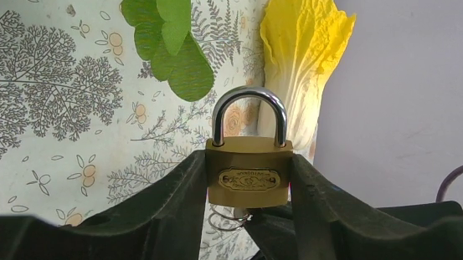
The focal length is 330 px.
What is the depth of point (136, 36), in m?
0.138
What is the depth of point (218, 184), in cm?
10.2
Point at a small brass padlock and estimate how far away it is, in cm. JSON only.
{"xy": [247, 167], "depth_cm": 13.2}
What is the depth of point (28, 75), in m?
0.187
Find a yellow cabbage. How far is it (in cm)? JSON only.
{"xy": [305, 33], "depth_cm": 38.6}
